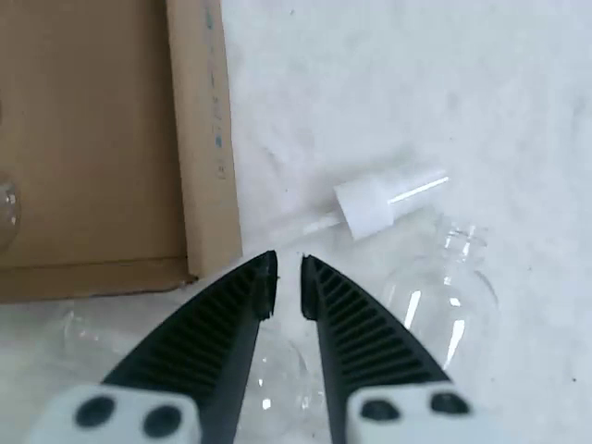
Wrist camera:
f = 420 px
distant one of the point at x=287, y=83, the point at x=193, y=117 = the point at x=287, y=83
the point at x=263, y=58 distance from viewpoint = 0.183 m
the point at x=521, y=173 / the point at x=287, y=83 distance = 0.105 m
